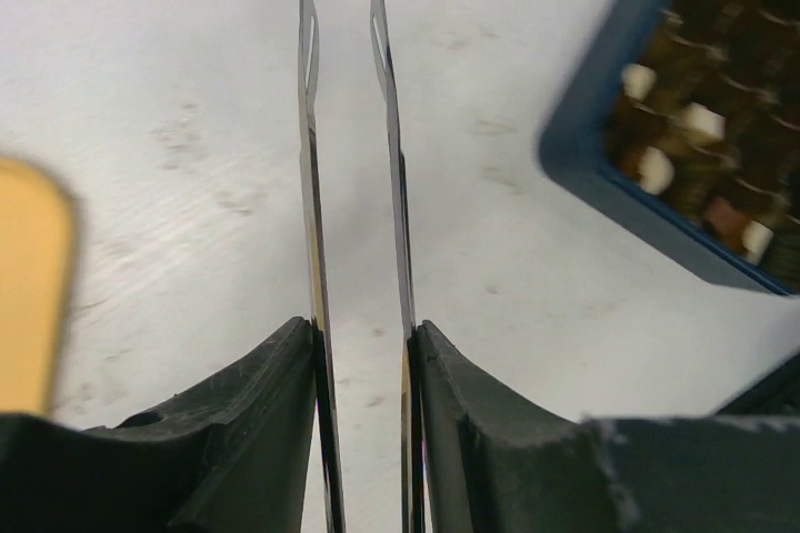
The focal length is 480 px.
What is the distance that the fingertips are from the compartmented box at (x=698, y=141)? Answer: about 25.4cm
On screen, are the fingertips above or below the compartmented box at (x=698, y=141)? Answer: below
